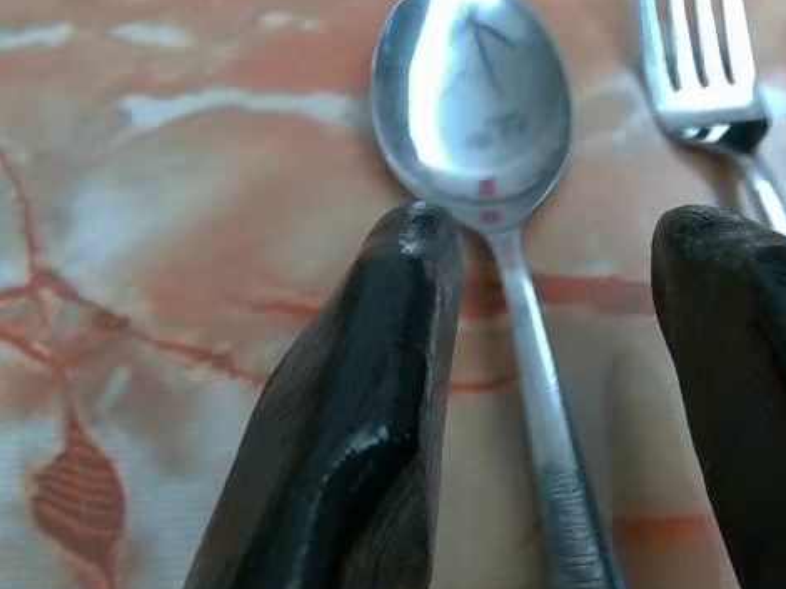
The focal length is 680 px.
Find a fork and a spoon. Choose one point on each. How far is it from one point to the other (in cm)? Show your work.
Fork: at (710, 109), depth ≈ 13.9 cm
Spoon: at (469, 85), depth ≈ 12.9 cm
Gap across the image ≈ 5.0 cm
Depth gap = 13.9 - 12.9 = 1.0 cm
Total distance = √(gap across the image² + depth gap²) = √(5.0² + 1.0²) = 5.1 cm
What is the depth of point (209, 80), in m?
0.16
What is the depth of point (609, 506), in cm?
9.8
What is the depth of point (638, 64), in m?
0.15
